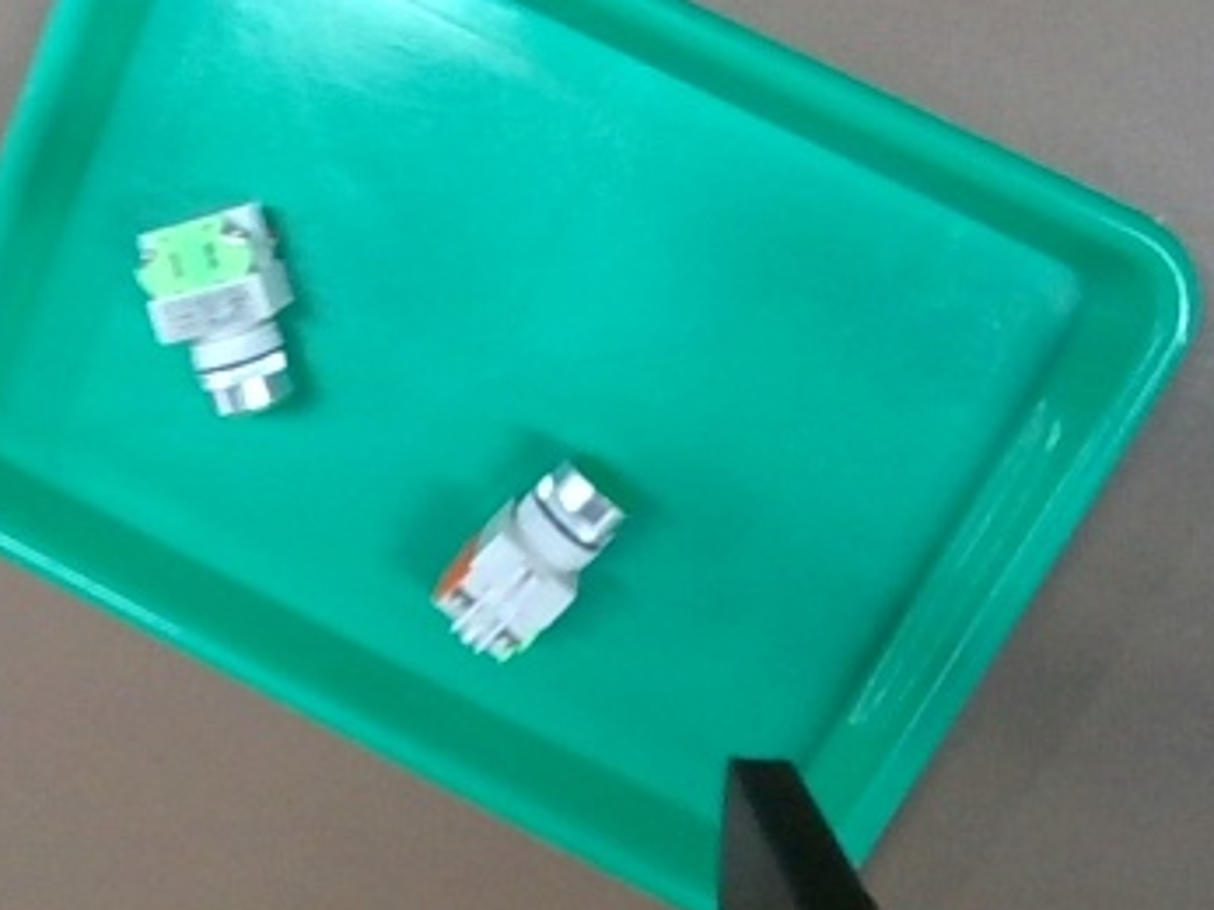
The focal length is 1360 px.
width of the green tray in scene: 335 mm
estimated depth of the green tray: 412 mm
